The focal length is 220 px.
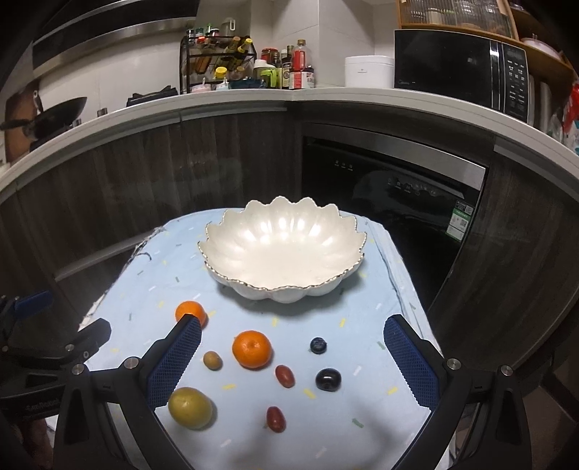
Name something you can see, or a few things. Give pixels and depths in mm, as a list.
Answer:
- empty scalloped bowl [282, 253]: 433 mm

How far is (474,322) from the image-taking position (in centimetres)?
39.2

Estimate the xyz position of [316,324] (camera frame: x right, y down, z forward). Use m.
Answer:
(0.035, 0.106, 0.301)

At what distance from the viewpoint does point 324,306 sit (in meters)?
0.329

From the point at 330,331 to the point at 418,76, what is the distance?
0.726 metres

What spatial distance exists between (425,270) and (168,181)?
75.9 centimetres

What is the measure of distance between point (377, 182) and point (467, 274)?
0.328 metres

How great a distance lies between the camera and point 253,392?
0.216 meters

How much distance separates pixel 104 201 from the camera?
18.22 inches

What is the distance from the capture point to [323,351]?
0.846ft

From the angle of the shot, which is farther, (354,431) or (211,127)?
(211,127)

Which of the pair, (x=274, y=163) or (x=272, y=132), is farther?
(x=274, y=163)

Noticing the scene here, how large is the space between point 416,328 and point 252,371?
23.5 cm

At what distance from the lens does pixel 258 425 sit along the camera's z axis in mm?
181

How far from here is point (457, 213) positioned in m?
0.377

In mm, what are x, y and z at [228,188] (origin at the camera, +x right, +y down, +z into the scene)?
(-213, -200, 704)

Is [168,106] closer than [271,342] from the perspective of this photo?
No

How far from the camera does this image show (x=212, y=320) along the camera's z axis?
30.2 centimetres
